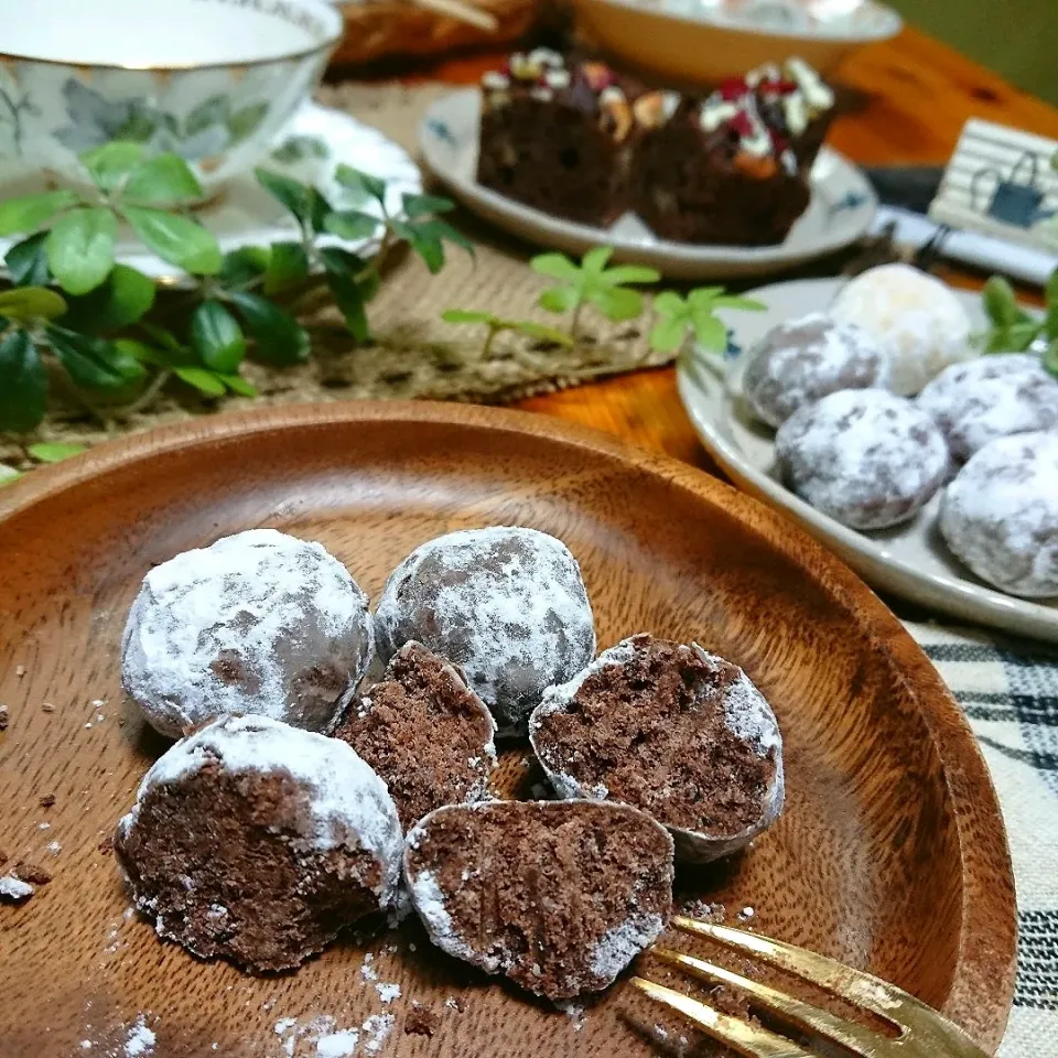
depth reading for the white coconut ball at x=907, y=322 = 36.1 cm.
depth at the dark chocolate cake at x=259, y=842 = 22.8 cm.
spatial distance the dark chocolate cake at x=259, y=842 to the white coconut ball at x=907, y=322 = 20.3 cm.
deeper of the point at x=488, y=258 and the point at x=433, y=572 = The point at x=488, y=258.
